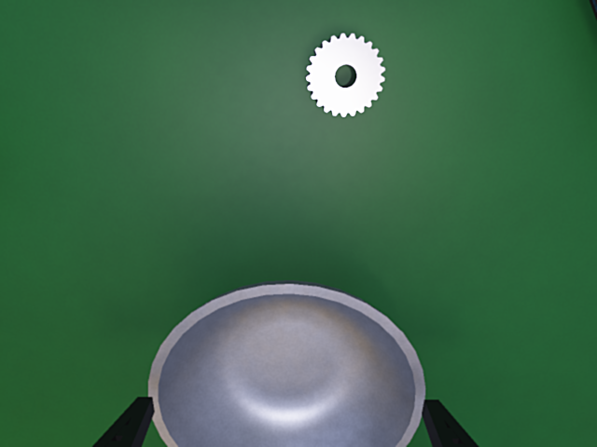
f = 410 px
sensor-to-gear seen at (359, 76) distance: 0.10 m
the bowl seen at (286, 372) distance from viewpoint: 0.15 m
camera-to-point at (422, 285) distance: 0.14 m
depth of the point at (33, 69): 0.11 m
